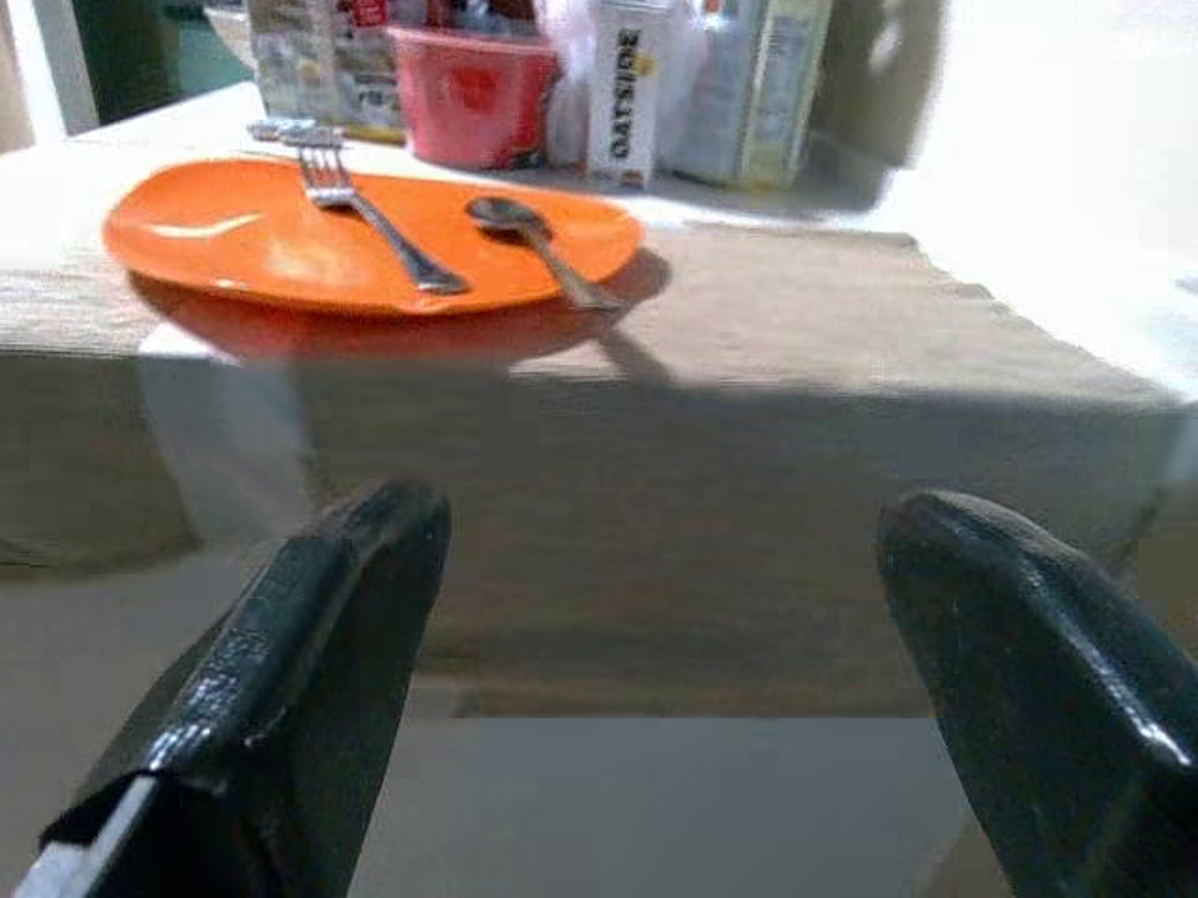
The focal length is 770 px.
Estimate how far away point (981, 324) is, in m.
0.359
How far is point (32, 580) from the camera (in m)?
0.277
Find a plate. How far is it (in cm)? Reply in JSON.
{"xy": [358, 227], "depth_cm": 36.5}
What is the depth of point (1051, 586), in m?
0.071
